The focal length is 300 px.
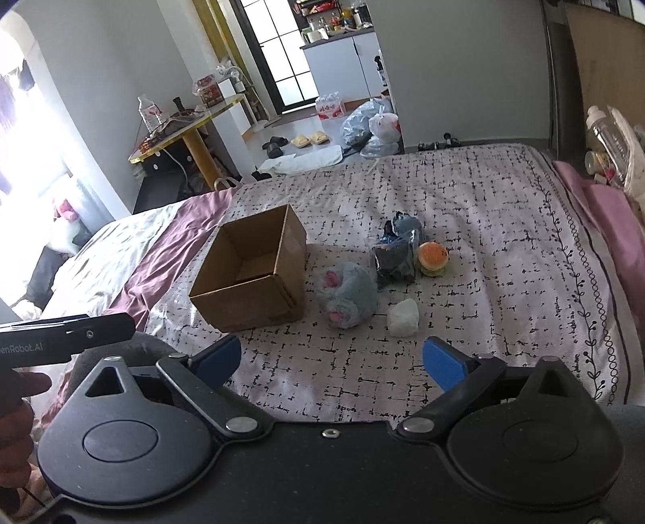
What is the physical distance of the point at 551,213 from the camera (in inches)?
16.75

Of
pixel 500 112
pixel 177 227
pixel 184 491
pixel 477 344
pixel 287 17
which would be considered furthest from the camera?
pixel 287 17

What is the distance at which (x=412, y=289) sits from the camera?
42.8 centimetres

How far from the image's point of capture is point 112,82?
127.7cm

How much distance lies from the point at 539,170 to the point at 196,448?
0.71 m

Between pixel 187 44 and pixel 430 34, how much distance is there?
148.3 cm

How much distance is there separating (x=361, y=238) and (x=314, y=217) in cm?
14.7

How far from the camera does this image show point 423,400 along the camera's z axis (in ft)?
1.04

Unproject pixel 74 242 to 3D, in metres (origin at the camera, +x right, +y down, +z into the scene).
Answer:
(-2.129, -0.195, 1.804)

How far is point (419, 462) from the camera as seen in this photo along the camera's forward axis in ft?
0.15

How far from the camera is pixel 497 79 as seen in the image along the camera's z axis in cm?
118.1

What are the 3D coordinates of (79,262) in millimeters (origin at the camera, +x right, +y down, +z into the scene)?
(-1224, -16, 1077)

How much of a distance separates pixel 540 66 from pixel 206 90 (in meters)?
1.67

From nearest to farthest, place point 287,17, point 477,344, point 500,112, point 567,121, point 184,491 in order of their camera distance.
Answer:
point 184,491
point 477,344
point 567,121
point 500,112
point 287,17

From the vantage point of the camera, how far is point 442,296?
0.40 m

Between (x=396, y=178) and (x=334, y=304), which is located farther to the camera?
(x=396, y=178)

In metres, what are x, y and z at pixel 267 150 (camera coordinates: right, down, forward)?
(-0.540, -0.967, 2.353)

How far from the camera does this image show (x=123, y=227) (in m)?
1.12

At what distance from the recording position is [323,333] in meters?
0.42

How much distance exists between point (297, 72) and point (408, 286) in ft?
10.92

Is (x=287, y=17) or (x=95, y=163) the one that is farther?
(x=287, y=17)

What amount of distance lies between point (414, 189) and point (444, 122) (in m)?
1.13

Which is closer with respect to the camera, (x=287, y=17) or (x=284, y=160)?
(x=284, y=160)
